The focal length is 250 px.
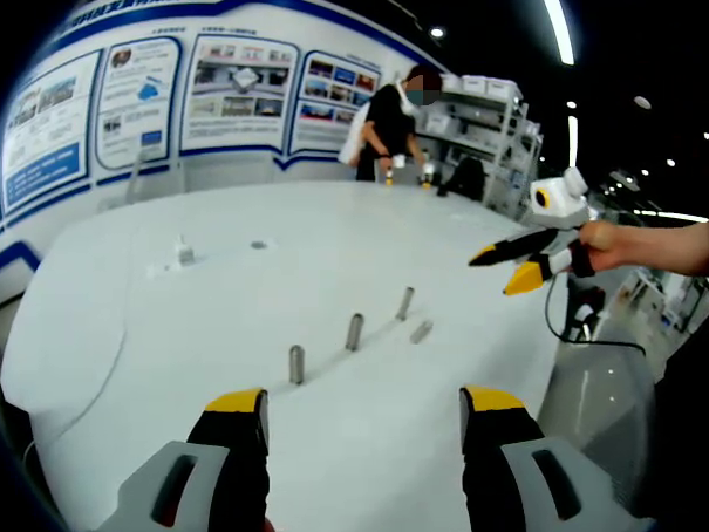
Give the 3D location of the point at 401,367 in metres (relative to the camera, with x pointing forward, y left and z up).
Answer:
(0.301, -0.061, -0.132)

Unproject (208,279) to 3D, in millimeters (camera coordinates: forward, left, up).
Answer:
(385, 258, -22)

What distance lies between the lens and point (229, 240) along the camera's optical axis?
518 mm

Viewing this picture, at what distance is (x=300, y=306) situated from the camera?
374mm

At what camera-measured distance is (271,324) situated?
330 millimetres

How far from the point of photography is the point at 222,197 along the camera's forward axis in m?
0.790

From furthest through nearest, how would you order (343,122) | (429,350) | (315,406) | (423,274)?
(343,122) → (423,274) → (429,350) → (315,406)

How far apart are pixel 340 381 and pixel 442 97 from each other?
3.094 m

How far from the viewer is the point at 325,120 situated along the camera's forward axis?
216.7 cm

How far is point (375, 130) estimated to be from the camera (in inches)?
54.80

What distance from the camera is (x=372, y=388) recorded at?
26.6cm

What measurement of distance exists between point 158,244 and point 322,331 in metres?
0.453

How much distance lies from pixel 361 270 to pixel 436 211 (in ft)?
2.438

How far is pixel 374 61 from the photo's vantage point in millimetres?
2051

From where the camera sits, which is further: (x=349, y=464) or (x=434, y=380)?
(x=434, y=380)

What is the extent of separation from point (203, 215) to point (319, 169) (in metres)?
2.015

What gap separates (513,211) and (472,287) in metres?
3.006

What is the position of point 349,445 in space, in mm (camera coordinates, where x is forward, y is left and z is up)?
(199, 6, -177)

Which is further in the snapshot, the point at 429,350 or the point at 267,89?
the point at 267,89

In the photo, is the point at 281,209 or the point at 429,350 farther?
the point at 281,209

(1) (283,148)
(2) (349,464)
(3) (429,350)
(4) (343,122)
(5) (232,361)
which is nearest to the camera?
(2) (349,464)

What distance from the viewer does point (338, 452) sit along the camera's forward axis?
19.0 cm

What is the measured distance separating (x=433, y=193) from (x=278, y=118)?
1503 mm
